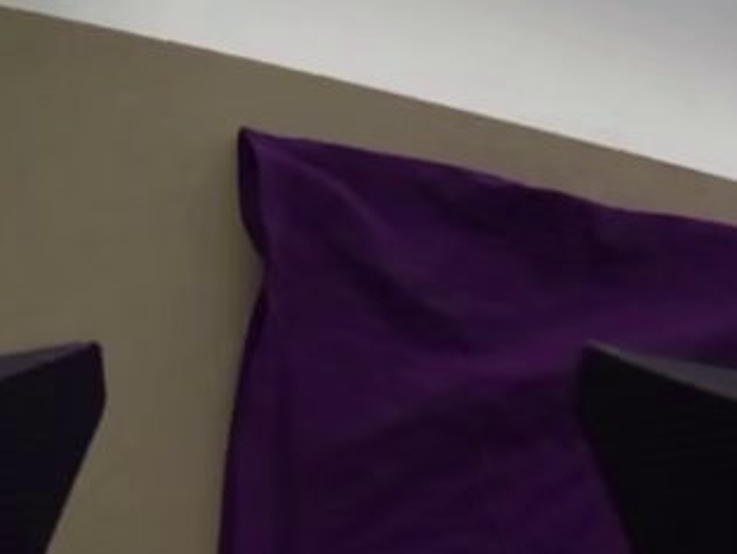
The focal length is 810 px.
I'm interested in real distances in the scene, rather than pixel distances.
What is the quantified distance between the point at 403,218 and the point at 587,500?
0.179 meters

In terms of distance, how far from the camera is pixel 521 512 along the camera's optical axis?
37.9cm

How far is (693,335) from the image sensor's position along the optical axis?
45.3 centimetres

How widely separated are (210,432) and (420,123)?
22.9 cm

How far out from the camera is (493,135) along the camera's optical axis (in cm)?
50.0

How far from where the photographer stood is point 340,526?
353 millimetres

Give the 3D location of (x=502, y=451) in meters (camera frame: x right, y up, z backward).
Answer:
(0.065, -0.086, -0.390)

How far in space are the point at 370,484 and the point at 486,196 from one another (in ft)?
0.593

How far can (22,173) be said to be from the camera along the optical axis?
1.272ft

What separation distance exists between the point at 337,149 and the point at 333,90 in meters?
0.049

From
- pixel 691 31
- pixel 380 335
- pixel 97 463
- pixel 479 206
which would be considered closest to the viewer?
pixel 97 463

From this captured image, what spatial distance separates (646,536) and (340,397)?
0.294 metres

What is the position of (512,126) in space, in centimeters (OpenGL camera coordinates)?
(9.3, 9.5, -50.9)

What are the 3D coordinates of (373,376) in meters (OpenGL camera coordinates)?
(0.002, -0.048, -0.388)

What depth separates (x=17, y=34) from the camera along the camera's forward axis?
0.424 metres

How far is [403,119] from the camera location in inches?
19.04

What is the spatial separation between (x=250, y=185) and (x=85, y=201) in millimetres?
86

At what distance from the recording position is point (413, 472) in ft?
1.224

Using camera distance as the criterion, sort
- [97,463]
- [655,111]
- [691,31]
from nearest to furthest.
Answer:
[97,463], [691,31], [655,111]

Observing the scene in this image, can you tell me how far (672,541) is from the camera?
0.276 feet

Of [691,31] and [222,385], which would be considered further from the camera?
[691,31]

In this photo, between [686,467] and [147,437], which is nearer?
[686,467]
